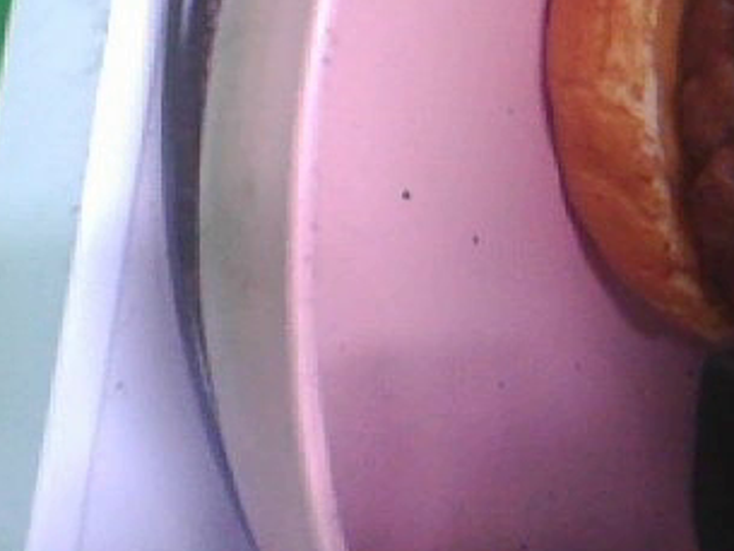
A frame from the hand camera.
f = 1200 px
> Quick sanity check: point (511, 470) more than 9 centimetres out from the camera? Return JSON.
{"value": true}
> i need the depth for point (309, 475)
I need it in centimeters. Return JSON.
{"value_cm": 13.4}
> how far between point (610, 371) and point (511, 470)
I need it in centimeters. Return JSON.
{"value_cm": 3.4}
